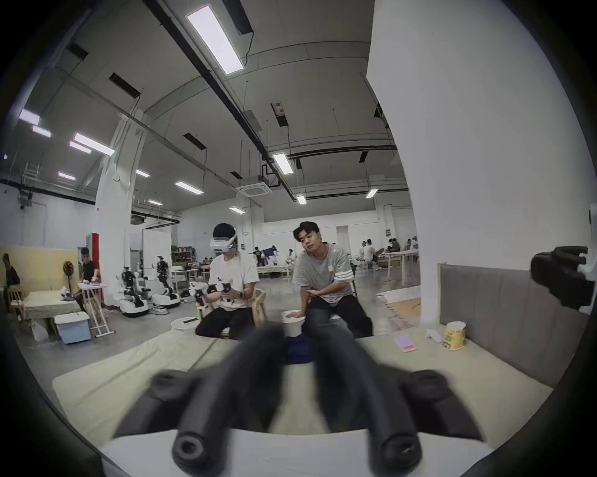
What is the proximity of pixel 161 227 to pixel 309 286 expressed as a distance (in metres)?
11.380

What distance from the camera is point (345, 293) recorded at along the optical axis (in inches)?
55.94

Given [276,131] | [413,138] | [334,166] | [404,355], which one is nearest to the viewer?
[404,355]

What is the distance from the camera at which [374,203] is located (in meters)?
8.633

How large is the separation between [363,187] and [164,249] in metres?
9.467

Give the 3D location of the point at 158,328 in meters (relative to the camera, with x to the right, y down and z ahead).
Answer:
(-2.147, 1.368, 1.920)

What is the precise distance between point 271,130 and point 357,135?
3.199 metres

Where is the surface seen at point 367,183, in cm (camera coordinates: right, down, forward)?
(378.8, -308.1, 904.6)

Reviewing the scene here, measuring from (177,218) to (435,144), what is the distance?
492.06 inches

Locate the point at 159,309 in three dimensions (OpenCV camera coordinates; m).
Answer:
(-2.850, 1.452, 2.699)

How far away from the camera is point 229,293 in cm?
112.0

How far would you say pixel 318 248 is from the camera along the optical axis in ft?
4.588

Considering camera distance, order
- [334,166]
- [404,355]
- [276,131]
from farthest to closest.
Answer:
1. [334,166]
2. [276,131]
3. [404,355]

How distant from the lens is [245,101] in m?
3.865

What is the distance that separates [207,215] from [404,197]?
443.23 inches

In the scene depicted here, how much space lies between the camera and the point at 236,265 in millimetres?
1359

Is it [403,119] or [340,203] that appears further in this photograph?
[340,203]

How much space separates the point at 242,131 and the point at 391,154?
675.4cm

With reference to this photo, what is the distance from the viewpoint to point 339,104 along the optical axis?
167.82 inches

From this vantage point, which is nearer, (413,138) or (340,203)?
(413,138)

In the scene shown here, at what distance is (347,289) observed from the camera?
1.429 meters

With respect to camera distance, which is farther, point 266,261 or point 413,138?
point 266,261

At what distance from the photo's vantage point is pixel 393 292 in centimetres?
313.7
